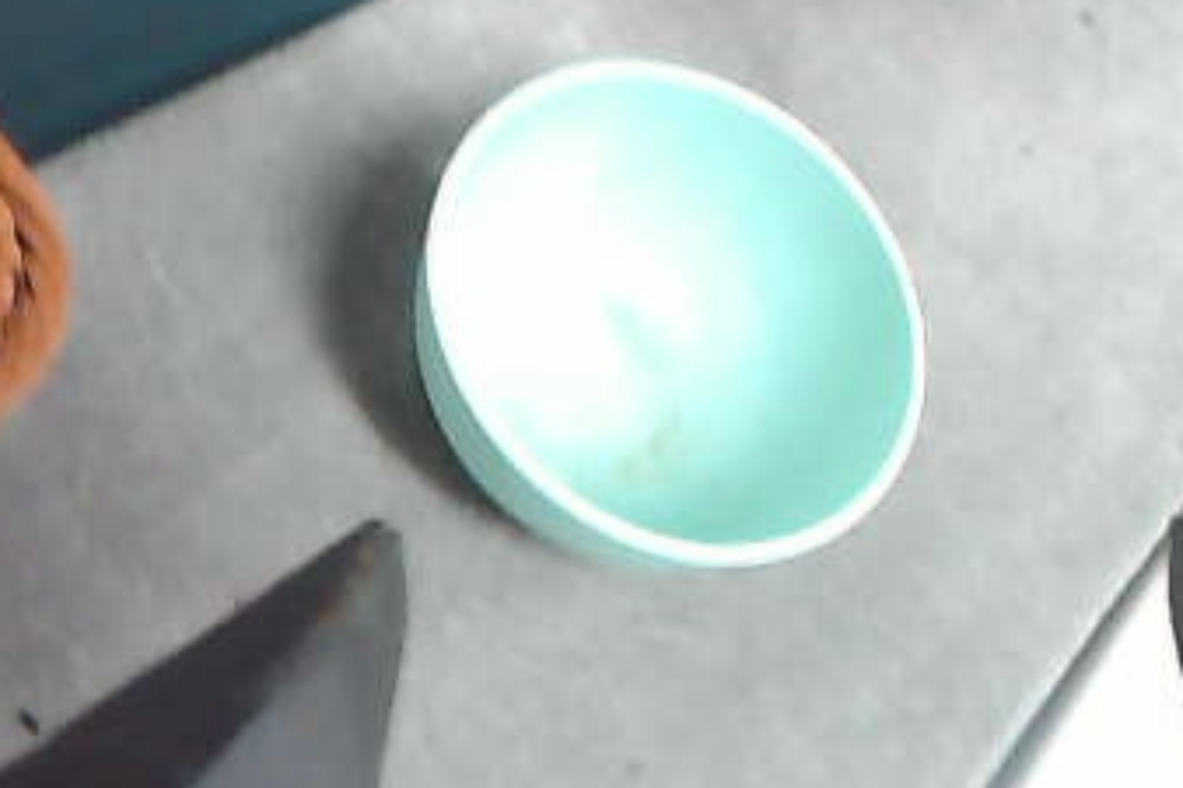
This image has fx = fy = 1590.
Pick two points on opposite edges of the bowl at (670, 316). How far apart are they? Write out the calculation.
Real size ≈ 11.8 cm
Edges: (414, 315), (922, 315)
Size in pixels = 922 - 414 = 508 px
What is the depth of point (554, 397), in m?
0.39
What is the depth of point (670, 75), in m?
0.39
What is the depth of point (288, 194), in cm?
37.7
